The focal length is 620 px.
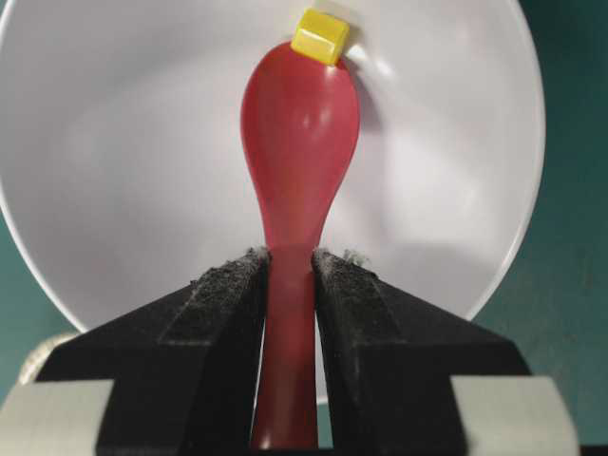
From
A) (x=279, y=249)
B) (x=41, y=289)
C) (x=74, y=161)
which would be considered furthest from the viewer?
(x=41, y=289)

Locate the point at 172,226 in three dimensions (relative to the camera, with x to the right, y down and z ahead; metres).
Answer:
(-0.048, -0.004, 0.234)

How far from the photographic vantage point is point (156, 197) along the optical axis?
9.08 inches

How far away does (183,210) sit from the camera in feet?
0.77

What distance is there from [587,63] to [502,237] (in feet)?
0.27

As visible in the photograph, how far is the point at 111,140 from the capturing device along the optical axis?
0.21 metres

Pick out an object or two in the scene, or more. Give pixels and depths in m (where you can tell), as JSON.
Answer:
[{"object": "white bowl", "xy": [114, 161], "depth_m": 0.218}, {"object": "red spoon", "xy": [299, 133]}, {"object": "yellow hexagonal prism block", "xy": [320, 35], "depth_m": 0.194}]

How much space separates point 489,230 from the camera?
0.18 meters

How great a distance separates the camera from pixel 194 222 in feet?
0.78

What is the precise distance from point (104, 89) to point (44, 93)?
2.3 cm

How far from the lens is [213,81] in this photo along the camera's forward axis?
222 millimetres

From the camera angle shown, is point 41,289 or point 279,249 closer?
point 279,249

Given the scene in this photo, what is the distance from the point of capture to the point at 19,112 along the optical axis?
0.587 ft

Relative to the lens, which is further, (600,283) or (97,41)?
(600,283)

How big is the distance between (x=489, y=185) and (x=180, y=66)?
112 mm

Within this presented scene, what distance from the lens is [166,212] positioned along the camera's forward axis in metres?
0.23

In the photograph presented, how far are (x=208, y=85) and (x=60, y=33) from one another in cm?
5.8

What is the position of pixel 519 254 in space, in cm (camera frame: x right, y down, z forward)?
(8.4, 0.7, 23.7)
